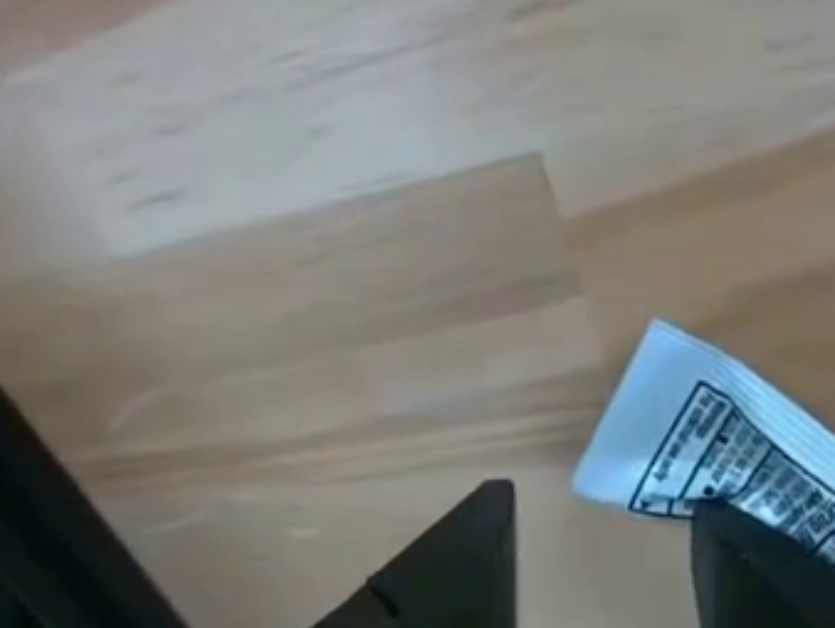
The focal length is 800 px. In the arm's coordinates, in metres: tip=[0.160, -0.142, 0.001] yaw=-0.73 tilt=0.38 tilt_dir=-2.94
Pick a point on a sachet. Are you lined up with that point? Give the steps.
Sachet: at (739, 463)
Where the gripper would land: (616, 493)
Offset right in the image: about 0.016 m
Offset up in the image: about 0.010 m
Image right, in the arm's axes = (cos(yaw), sin(yaw)) = (cos(-0.73), sin(-0.73)) = (0.745, -0.667)
Image up, in the arm's axes = (-sin(yaw), cos(yaw)) = (0.667, 0.745)
Move = offset right * image right + offset up * image up = 0.016 * (0.745, -0.667) + 0.010 * (0.667, 0.745) = (0.019, -0.003) m
New position = tip + move = (0.160, -0.142) + (0.019, -0.003) = (0.179, -0.145) m
Distance to move = sqrt(0.019^2 + (-0.003)^2) = 0.019 m
Lined up (within 0.02 m)? 0.019 < 0.02, so yes
